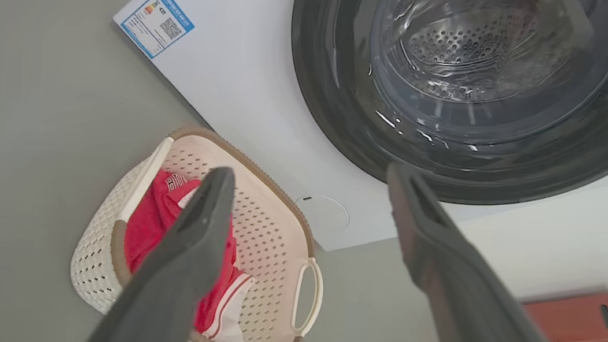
how far away is the orange-red box located at (580,328) from the camera in this shot -> 58.9 inches.
how far away is pixel (587,16) from the camera in this shot -> 16.9 inches.
how far away is pixel (404,312) from the camera in this shot -> 41.4 inches.
how far away is pixel (2,203) from the camera in this shot -> 16.5 inches.
